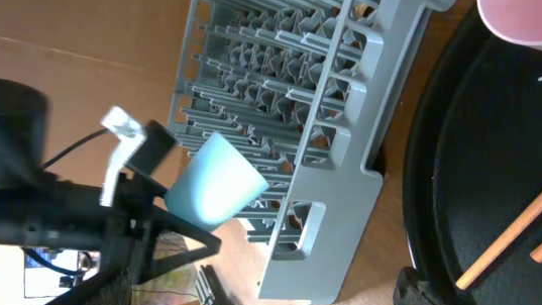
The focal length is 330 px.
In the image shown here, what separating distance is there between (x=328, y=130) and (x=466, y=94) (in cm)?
14.6

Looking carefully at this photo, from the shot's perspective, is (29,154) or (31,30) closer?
(29,154)

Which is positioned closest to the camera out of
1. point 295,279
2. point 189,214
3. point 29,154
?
point 29,154

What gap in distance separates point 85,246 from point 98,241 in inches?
0.42

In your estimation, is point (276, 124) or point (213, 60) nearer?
point (276, 124)

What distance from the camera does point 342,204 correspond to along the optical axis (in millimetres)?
313

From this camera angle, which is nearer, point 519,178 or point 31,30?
point 519,178

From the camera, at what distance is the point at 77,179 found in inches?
32.21

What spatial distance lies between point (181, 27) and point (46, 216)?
0.677m

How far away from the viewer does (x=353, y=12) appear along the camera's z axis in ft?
0.843

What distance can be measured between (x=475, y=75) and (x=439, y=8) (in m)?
0.066

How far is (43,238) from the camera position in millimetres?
244

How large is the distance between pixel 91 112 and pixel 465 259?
32.14 inches

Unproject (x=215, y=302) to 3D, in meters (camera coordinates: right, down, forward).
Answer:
(-0.102, 0.275, 0.589)

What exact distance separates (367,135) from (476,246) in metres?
0.120

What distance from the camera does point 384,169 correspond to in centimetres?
32.7

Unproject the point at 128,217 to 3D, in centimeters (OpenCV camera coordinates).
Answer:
(-11.7, 5.4, 26.4)

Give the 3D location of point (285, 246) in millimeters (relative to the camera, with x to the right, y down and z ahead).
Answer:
(14, 93, 319)

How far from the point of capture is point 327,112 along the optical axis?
0.285m

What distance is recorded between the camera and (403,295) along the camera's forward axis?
0.291 ft

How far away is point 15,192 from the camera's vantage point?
233 millimetres

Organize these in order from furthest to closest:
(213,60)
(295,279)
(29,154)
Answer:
(213,60) → (295,279) → (29,154)

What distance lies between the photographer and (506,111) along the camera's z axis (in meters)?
0.239
